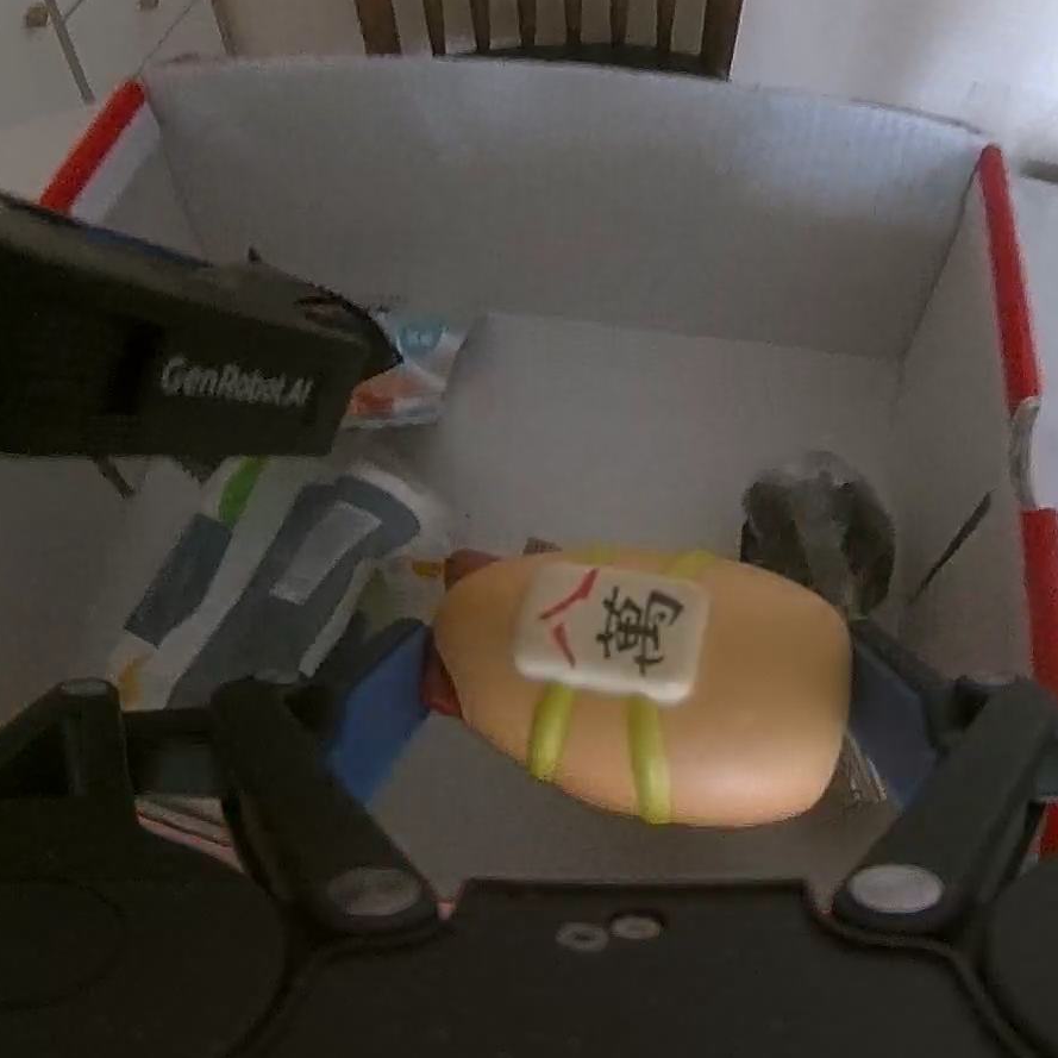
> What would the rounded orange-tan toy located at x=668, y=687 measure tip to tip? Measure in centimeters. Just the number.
5.6
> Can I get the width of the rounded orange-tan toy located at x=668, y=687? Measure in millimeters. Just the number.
38
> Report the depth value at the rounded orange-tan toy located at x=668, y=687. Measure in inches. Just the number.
4.5
